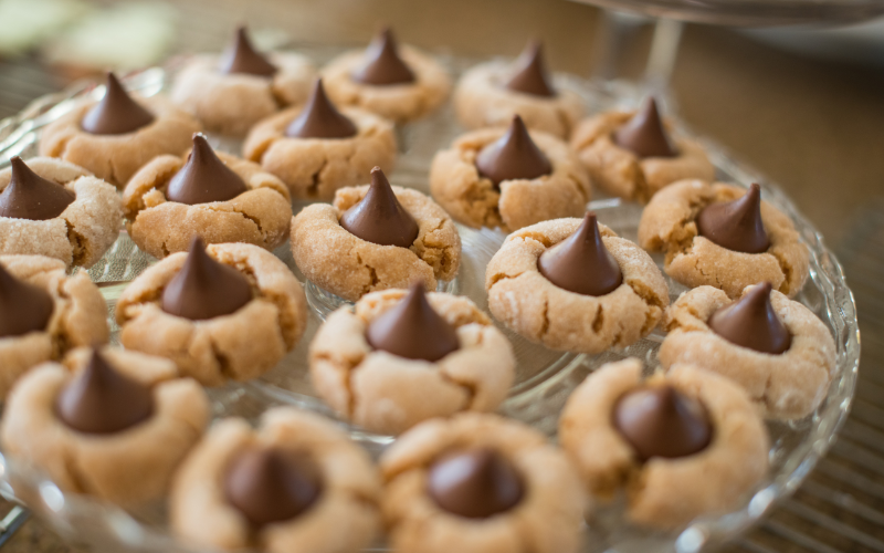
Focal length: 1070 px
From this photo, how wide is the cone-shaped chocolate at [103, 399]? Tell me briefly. I'd say 2.2 centimetres.
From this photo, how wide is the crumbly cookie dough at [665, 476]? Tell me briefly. I'd say 5.1 centimetres.
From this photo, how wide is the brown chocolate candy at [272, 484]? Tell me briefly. I'd say 2.1 centimetres.
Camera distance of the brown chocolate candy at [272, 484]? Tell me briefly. The camera is 23.2 centimetres from the brown chocolate candy at [272, 484].
